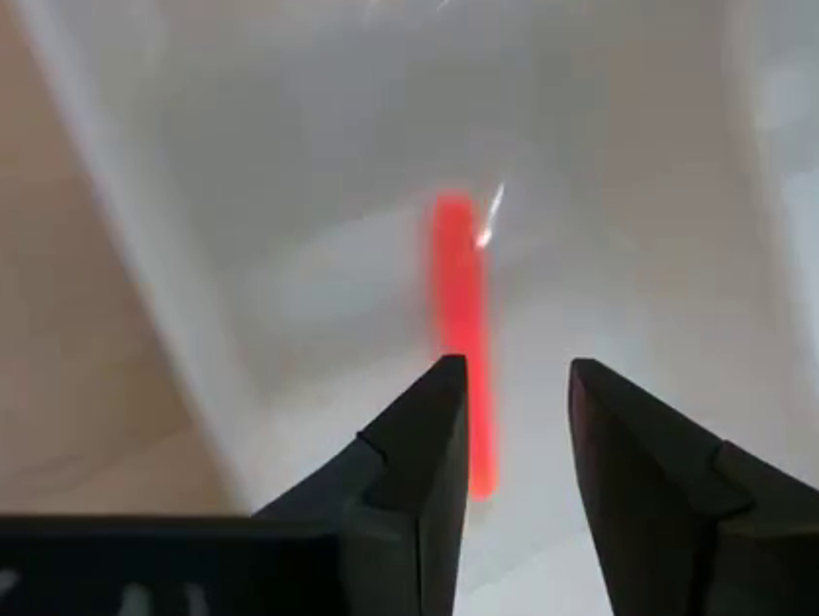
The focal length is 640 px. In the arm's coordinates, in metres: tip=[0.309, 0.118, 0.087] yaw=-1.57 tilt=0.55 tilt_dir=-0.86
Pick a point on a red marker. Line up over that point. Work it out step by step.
Red marker: pixel (459, 324)
Spot straight below the gripper: (395, 348)
Error right in the picture ≈ 0.020 m
Error up in the picture ≈ 0.006 m
Picture right, in the arm's axes = (cos(yaw), sin(yaw)) = (cos(-1.57), sin(-1.57)) = (0.001, -1.000)
Picture up, in the arm's axes = (-sin(yaw), cos(yaw)) = (1.000, 0.001)
Move = error right × picture right + error up × picture up = 0.020 × (0.001, -1.000) + 0.006 × (1.000, 0.001) = (0.006, -0.020) m
New position = tip + move = (0.309, 0.118) + (0.006, -0.020) = (0.315, 0.098) m
Length of the move = √(0.006² + (-0.020)²) = 0.021 m
Lined up already (within 0.02 m)? 0.021 ≥ 0.02, so no
